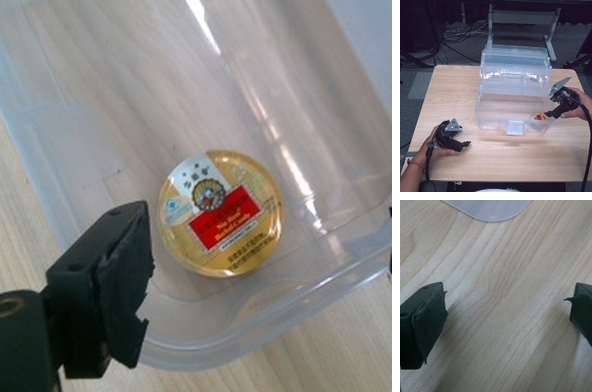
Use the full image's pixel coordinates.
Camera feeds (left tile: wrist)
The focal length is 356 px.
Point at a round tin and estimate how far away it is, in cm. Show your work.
Pixel: (221, 214)
Endpoints: (221, 150), (221, 276)
Size in pixels = 276 - 150 = 126 px
True size ~ 6.9 cm
Distance = focal length * true size / size in pixels = 356 * 6.9 / 126 = 19.5 cm
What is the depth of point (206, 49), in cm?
23.2
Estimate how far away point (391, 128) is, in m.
0.243
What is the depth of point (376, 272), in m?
0.227
